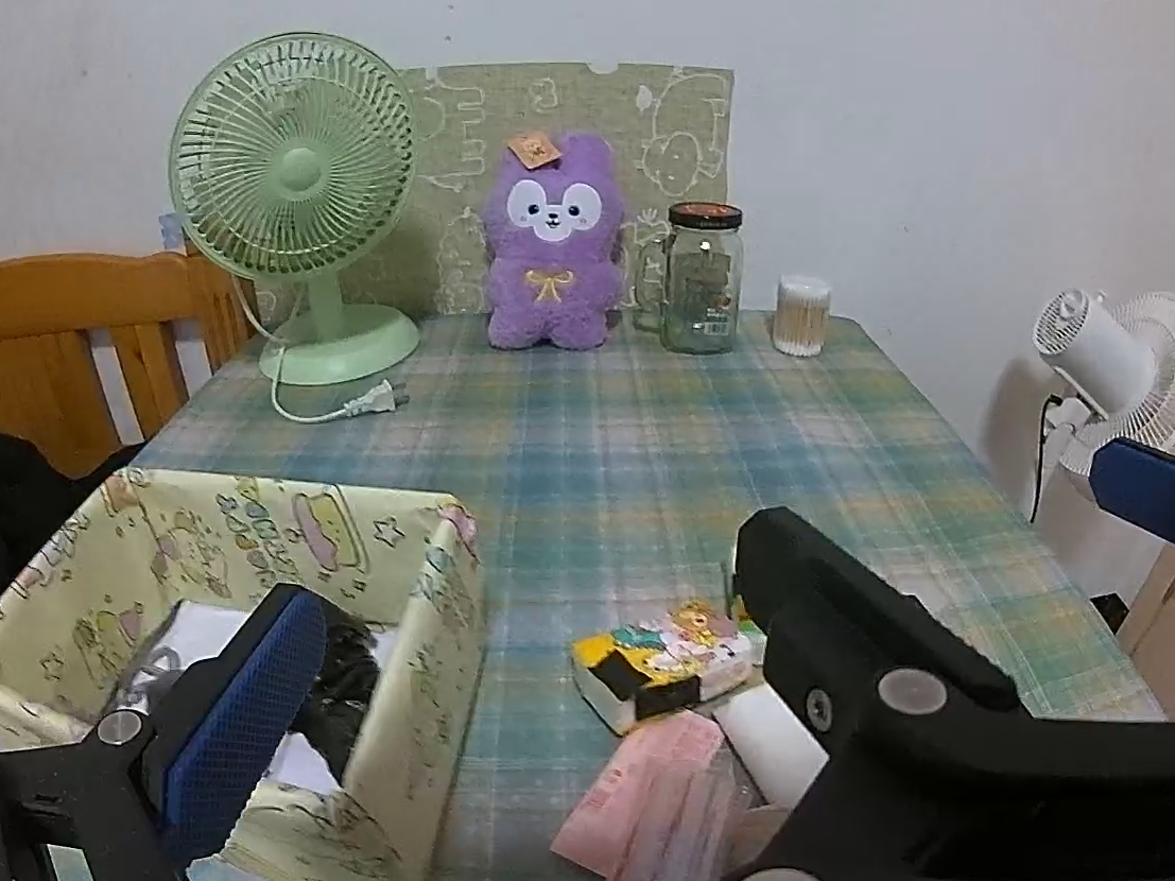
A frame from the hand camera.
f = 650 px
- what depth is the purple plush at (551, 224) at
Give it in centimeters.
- 61.0 cm.
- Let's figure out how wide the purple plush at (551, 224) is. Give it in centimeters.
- 12.7 cm.
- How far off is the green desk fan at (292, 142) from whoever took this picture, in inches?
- 17.6 in.
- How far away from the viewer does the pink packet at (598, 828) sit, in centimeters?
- 22.0 cm.
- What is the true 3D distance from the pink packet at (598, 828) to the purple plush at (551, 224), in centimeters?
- 51.9 cm.
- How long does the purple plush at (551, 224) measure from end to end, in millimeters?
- 180 mm.
